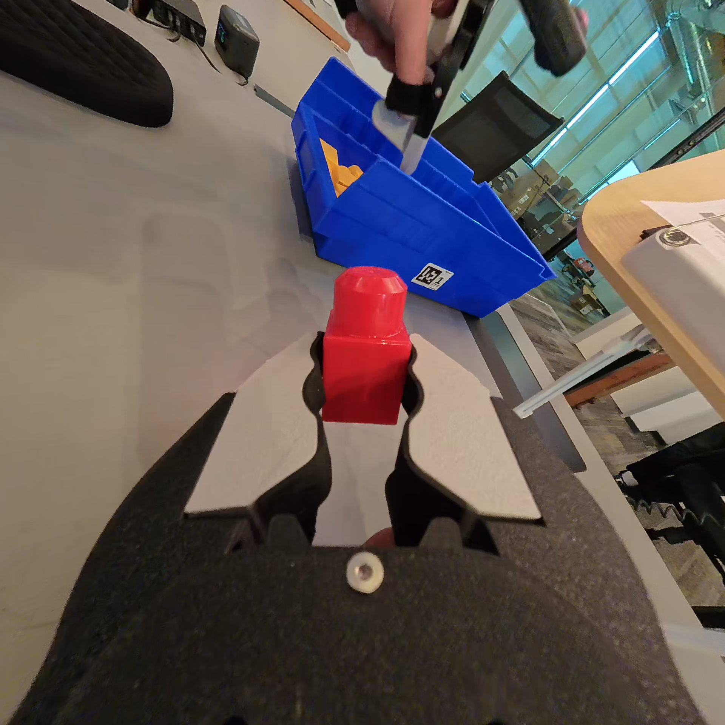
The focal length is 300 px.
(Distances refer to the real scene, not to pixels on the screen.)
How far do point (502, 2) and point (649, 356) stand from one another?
4.46 meters

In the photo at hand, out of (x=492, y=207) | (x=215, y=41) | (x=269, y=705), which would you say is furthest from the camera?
(x=215, y=41)

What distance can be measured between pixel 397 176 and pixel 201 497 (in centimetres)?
24.0

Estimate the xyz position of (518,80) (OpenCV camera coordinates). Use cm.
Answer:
(222.0, -402.3, 433.5)

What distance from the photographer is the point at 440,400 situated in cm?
9.0

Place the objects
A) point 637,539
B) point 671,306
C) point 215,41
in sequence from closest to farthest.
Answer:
point 671,306 < point 637,539 < point 215,41

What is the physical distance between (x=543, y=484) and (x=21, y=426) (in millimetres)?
178

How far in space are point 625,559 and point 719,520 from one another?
1.77m

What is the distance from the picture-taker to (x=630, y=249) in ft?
0.54

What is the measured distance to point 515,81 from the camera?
4.34 meters

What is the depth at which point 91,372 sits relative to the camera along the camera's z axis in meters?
0.14

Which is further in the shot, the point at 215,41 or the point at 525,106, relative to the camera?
the point at 525,106

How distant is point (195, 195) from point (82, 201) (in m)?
0.08

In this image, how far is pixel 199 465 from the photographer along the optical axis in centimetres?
7.0

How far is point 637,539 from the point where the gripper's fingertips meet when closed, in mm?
431

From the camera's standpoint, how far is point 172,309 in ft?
0.58

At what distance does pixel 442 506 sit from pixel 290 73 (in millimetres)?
976

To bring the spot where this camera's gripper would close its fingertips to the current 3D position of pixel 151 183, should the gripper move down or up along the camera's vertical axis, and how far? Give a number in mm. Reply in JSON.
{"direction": "up", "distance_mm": 120}

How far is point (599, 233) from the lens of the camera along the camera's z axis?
183 millimetres

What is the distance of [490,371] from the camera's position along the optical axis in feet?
1.21

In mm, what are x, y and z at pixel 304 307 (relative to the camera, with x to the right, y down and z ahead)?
(-46, -44, 244)

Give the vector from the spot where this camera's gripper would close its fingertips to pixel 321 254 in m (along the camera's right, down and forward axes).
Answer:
(-0.040, -0.091, 0.143)

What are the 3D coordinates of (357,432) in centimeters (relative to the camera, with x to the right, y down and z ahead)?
(-0.3, 4.7, 20.6)

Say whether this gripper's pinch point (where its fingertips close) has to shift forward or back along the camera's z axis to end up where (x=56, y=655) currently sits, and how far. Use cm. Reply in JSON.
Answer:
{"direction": "back", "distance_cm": 10.0}

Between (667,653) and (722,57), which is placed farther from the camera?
(722,57)

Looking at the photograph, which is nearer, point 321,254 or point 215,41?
point 321,254

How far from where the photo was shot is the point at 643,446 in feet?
9.76
